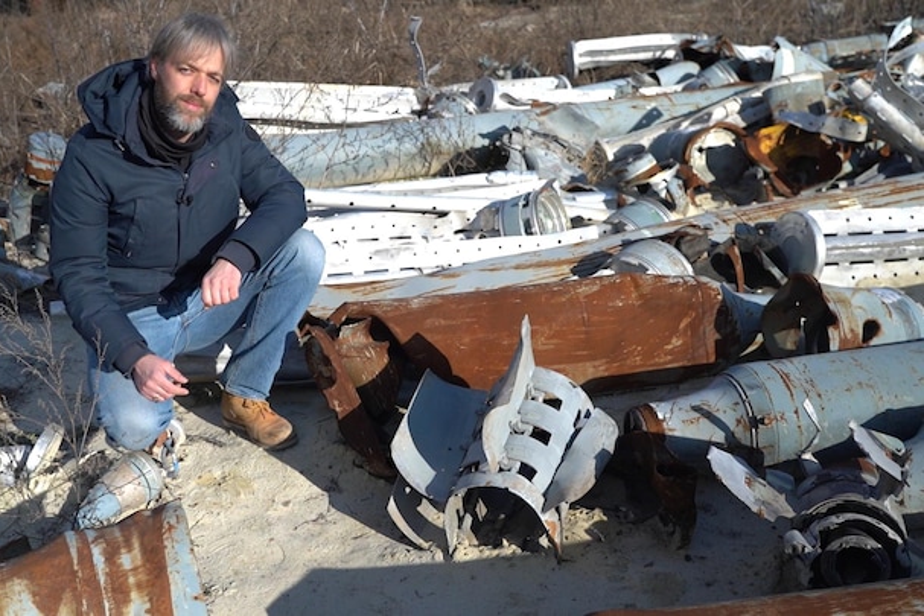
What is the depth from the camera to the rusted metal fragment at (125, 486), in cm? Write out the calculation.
Edge pixels: (146, 453), (77, 528)
Real span across the view ≈ 32.5 cm
Span in pixels = √((146 − 77)² + (528 − 453)²) = 102 px
Focal length ≈ 1090 px
Distance from the camera = focal length × real span / span in pixels = 1090 × 32.5 / 102 = 347.3 cm
